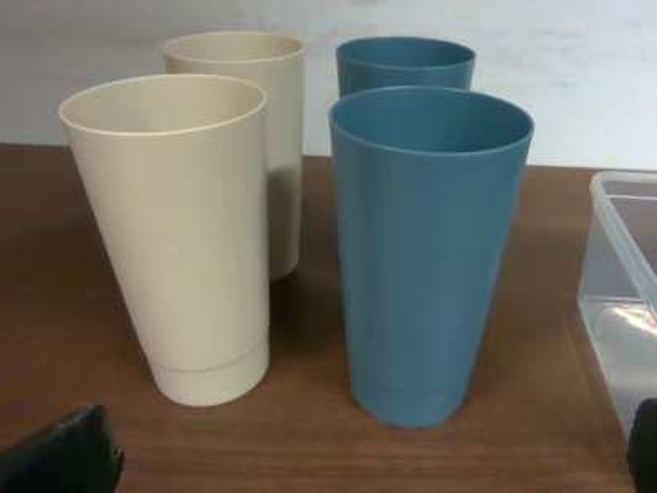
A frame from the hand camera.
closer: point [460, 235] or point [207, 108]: point [460, 235]
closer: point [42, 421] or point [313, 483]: point [313, 483]
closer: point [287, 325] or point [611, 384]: point [611, 384]
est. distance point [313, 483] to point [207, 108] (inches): 7.9
